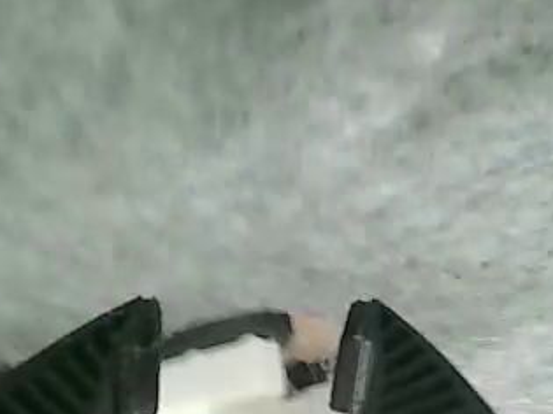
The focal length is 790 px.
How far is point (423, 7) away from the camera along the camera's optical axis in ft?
0.41

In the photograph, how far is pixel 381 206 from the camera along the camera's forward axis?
17.0 centimetres

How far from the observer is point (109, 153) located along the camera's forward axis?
139mm

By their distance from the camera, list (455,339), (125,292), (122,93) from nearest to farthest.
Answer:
(122,93), (125,292), (455,339)

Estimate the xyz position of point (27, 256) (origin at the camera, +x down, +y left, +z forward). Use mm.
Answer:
(10, 51, 160)

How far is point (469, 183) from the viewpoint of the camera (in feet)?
0.55

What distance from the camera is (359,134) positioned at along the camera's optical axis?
0.487 ft

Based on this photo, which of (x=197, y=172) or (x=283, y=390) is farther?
(x=283, y=390)

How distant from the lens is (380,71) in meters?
0.14

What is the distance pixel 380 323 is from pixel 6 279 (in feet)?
0.28

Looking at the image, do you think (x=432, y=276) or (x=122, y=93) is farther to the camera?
(x=432, y=276)

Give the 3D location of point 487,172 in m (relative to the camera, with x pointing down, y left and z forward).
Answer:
(-0.007, -0.043, 0.167)

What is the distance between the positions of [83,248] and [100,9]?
0.06 m

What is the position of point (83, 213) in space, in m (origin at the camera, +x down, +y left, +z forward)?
(0.001, 0.038, 0.152)

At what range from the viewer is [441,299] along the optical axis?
0.21m

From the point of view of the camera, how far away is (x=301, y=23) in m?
0.12

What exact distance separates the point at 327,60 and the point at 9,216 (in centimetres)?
6.7

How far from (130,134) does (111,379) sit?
4.4cm

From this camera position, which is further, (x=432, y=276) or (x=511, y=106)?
(x=432, y=276)

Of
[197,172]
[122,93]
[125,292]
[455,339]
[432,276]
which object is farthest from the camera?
[455,339]

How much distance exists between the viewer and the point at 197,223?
0.16m

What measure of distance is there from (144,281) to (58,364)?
0.07 metres

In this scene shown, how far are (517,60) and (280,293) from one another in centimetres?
8.1
